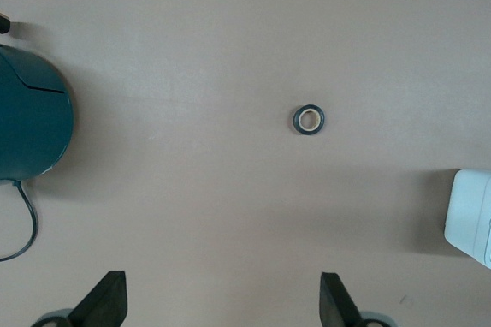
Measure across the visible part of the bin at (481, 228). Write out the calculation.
Physical size ≈ 14.9 cm
Edge pixels: (479, 170), (479, 262)
Size in the image = 262 - 170 = 92 px
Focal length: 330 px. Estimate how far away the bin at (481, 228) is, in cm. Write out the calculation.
Depth = focal length · physical size / size in the image = 330 · 14.9 / 92 = 53.4 cm
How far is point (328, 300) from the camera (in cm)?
13.7
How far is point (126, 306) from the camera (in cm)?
17.7
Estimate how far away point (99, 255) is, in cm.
62.9
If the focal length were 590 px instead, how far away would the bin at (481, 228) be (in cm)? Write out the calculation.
Depth = focal length · physical size / size in the image = 590 · 14.9 / 92 = 95.6 cm
